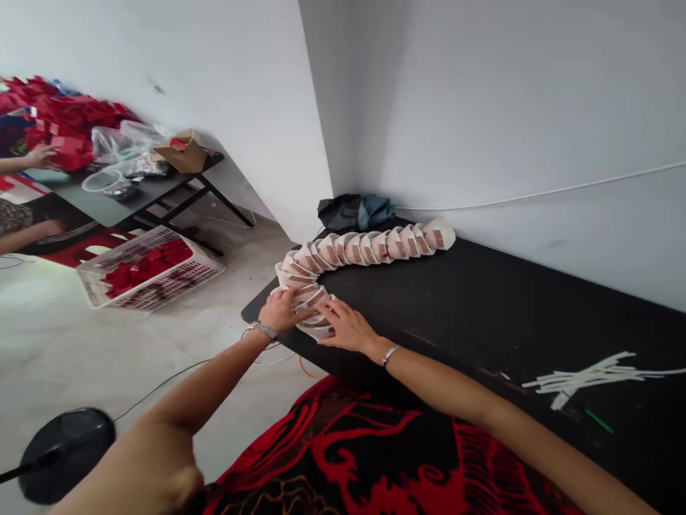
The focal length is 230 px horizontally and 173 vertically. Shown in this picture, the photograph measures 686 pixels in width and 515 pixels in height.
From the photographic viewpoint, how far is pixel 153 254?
4.795ft

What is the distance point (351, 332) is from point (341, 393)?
0.459 ft

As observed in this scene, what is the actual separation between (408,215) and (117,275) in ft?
5.758

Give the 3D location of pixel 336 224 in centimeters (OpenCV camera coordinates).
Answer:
(-2.0, -12.8, 65.1)

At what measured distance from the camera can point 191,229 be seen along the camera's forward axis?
1.651 metres

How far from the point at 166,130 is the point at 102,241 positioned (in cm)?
115.0

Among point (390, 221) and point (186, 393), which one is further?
point (390, 221)

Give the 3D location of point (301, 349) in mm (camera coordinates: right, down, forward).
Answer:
(-109, 315, 577)

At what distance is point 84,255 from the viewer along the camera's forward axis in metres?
1.483

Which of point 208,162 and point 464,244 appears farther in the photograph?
point 208,162

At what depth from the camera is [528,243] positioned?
64.8cm

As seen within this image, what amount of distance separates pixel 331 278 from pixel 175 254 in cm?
124.8

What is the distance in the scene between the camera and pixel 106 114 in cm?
101.5

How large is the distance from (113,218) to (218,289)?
75.4cm

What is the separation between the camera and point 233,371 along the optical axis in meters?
0.353

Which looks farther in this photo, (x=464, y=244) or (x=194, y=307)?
(x=194, y=307)

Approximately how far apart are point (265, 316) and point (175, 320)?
1.297 metres

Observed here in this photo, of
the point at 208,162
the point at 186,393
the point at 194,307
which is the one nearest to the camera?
the point at 186,393

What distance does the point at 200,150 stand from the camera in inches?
35.65

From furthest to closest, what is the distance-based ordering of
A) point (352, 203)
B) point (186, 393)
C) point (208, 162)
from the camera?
point (208, 162)
point (352, 203)
point (186, 393)

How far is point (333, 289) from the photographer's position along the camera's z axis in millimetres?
630

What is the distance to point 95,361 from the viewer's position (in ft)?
4.341

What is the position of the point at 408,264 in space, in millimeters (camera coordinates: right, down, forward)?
(190, 25, 667)
